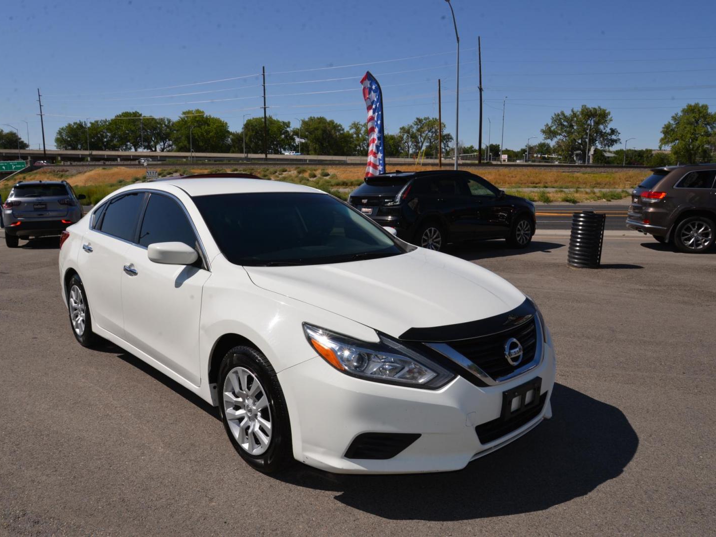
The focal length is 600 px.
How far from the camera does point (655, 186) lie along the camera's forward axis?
479 inches

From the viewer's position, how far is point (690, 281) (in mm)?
9086

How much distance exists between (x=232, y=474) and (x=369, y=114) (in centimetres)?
1902

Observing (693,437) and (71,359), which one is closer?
(693,437)

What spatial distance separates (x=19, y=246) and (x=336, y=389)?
47.1 feet

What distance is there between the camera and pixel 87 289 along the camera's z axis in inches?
210

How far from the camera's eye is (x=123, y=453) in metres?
3.62

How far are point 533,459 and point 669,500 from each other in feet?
2.40

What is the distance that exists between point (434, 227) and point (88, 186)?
3874cm

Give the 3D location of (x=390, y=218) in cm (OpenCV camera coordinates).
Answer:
(60, -93, 1100)

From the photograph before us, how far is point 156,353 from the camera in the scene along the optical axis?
4.23 meters

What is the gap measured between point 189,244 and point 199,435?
1259 mm

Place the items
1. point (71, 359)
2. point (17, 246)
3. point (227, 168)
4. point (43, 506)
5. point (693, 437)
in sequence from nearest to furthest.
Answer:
point (43, 506) < point (693, 437) < point (71, 359) < point (17, 246) < point (227, 168)

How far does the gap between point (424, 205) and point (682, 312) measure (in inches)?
203

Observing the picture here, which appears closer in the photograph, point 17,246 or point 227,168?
point 17,246

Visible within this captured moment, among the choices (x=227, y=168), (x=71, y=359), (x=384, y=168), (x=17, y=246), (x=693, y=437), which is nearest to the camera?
(x=693, y=437)

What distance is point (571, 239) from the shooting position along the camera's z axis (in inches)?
406

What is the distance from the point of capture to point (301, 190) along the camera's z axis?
491cm

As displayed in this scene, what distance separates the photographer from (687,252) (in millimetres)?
12090

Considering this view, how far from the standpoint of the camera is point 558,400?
4.49 meters

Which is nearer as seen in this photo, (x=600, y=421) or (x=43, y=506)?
(x=43, y=506)

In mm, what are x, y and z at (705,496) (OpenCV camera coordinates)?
(1839, 1210, 3190)

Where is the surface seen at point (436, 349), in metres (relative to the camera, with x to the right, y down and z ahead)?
(0.39, 0.40, 2.96)
